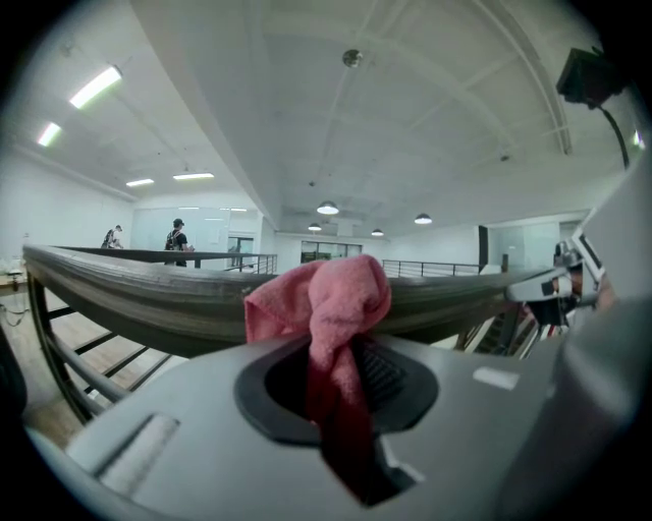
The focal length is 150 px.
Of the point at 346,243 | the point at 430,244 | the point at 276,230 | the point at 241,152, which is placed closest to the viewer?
the point at 241,152

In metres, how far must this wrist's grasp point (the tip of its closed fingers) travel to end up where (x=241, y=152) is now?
2.205

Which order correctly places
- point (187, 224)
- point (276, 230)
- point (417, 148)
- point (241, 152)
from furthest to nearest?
point (276, 230) → point (187, 224) → point (417, 148) → point (241, 152)

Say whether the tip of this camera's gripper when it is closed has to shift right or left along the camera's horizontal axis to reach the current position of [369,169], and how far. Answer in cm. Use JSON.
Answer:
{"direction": "right", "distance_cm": 121.4}

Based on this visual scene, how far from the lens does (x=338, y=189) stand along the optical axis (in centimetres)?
522.2

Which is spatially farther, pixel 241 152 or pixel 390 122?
pixel 390 122

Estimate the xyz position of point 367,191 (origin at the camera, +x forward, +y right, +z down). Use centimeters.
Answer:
(525.2, 147.4, -219.0)

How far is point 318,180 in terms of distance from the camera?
15.440 ft

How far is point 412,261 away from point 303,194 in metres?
5.408

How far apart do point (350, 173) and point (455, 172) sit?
3082 mm

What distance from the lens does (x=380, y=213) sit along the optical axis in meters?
6.975

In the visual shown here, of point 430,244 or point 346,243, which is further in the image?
point 346,243

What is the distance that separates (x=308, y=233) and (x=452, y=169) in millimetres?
6358

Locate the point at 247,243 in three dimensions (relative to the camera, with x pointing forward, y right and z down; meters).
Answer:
(7.139, -3.995, -0.405)

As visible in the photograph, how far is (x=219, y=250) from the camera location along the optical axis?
155.59 inches

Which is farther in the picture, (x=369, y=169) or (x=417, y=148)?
(x=369, y=169)

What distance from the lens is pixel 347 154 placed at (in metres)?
3.447

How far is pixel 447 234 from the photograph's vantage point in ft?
14.974

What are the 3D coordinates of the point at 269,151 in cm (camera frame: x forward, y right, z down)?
(275.2, -120.1, -211.7)

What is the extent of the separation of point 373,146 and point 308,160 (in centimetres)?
172.0

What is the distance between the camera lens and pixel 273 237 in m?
6.621

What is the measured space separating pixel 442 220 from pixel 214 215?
7450mm

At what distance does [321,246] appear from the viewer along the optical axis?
26.513 ft

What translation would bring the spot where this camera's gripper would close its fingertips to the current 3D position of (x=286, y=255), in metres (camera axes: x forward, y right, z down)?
(7.256, -1.977, 0.150)

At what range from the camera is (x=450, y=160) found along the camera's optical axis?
2889 millimetres

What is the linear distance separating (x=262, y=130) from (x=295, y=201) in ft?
14.398
